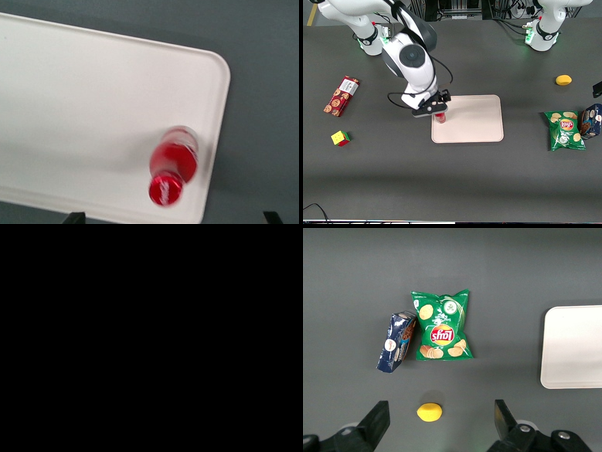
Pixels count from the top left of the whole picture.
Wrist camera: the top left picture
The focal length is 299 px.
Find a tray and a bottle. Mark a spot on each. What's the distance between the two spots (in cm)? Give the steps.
Tray: at (54, 107), depth ≈ 42.6 cm
Bottle: at (171, 164), depth ≈ 28.4 cm
Difference in the image plane ≈ 18.6 cm
Depth difference = 42.6 − 28.4 = 14.2 cm
Total distance = √(difference in the image plane² + depth difference²) = √(18.6² + 14.2²) = 23.4 cm
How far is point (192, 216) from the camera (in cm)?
44.1
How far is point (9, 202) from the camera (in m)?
0.443
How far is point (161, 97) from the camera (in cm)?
42.2
